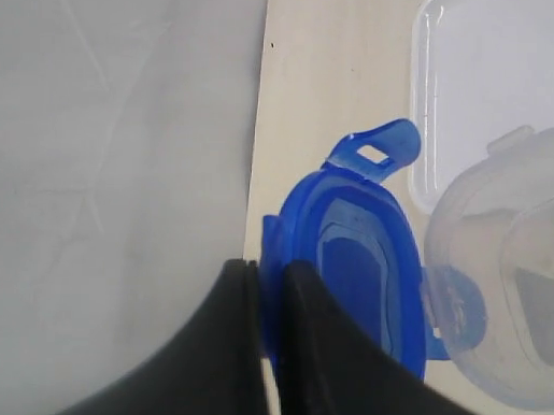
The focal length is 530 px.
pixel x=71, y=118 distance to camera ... 0.507 m
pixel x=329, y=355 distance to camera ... 0.079 m
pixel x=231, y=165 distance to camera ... 0.615 m
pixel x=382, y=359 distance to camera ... 0.079 m
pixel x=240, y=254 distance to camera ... 0.603 m
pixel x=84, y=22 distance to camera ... 0.528 m
